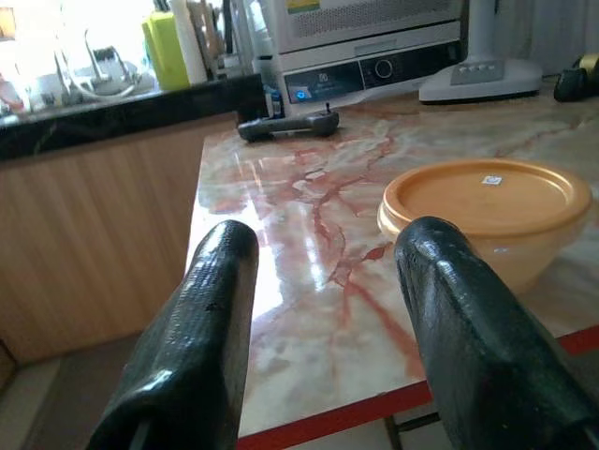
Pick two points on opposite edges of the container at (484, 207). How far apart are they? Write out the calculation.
Physical size ≈ 12.9 cm
Opposite edges: (406, 172), (566, 245)
Size in the image = sqrt((566 - 406)^2 + (245 - 172)^2) = 176 px
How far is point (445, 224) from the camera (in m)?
0.100
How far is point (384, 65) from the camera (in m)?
1.078
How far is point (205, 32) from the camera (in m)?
1.141
